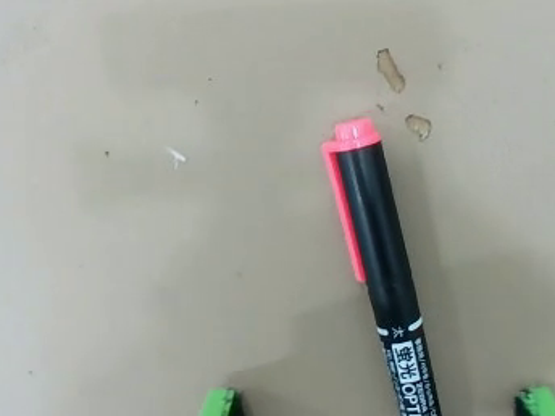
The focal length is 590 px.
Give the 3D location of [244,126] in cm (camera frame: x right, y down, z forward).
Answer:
(-0.8, -1.9, 13.4)

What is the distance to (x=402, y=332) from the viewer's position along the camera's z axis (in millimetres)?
128

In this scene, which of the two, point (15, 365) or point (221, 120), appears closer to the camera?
point (221, 120)

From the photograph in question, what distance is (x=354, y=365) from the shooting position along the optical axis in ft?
0.467

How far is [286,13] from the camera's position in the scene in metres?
0.127

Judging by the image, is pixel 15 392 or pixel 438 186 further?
pixel 15 392

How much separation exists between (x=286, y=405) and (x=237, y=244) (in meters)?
0.045

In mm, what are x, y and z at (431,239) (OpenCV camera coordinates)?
(35, 7, 131)

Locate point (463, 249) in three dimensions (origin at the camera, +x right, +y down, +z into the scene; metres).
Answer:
(0.043, 0.009, 0.130)

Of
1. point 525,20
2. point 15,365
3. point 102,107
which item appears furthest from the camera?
point 15,365

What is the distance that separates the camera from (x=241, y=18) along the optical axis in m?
0.129

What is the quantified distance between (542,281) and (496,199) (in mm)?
24

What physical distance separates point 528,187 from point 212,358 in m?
0.090

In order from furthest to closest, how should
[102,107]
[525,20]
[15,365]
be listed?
[15,365] → [102,107] → [525,20]

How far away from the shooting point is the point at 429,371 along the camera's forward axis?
0.132m

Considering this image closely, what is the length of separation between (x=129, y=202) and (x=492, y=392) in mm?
104

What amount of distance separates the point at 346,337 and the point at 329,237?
0.026 m

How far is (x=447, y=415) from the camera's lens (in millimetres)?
141

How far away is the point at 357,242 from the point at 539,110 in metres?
0.051

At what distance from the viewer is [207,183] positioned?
5.49 inches

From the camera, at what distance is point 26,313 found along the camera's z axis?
0.523 ft

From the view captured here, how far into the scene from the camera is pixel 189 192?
14.1cm

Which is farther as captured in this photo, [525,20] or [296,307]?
[296,307]
